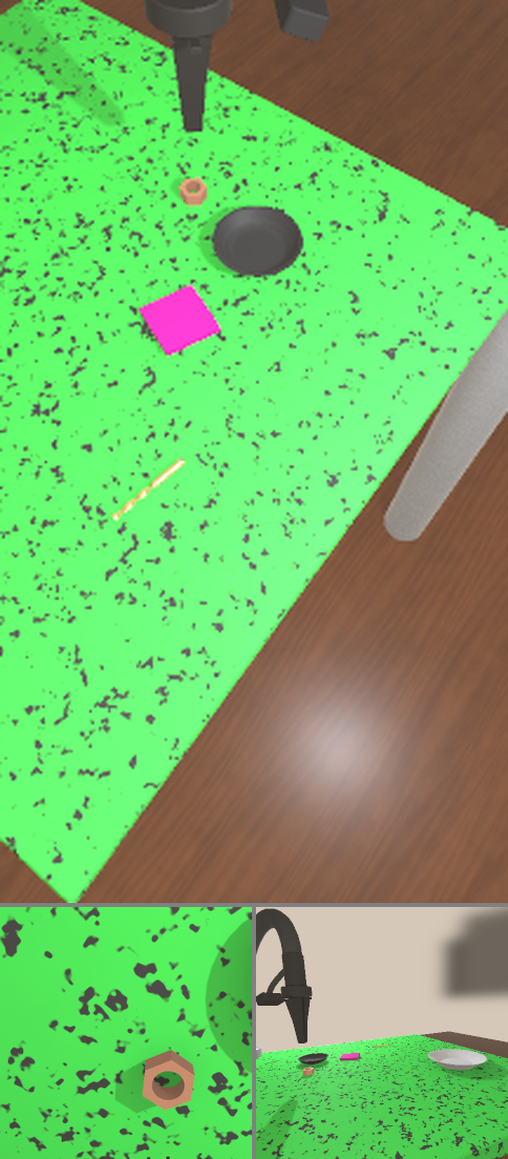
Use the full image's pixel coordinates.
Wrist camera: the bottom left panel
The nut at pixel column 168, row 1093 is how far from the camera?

approx. 0.208 m

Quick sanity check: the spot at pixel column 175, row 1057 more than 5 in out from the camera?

yes

